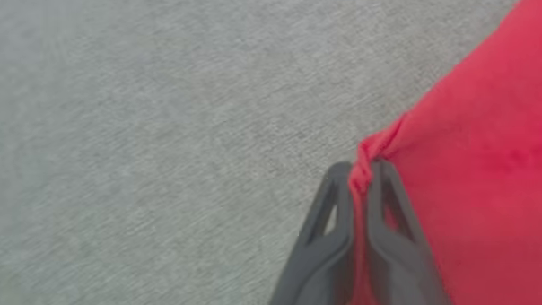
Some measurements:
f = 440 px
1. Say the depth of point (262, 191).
193 mm.
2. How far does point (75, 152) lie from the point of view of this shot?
233 mm.
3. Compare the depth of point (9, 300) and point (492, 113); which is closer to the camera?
Point (492, 113).
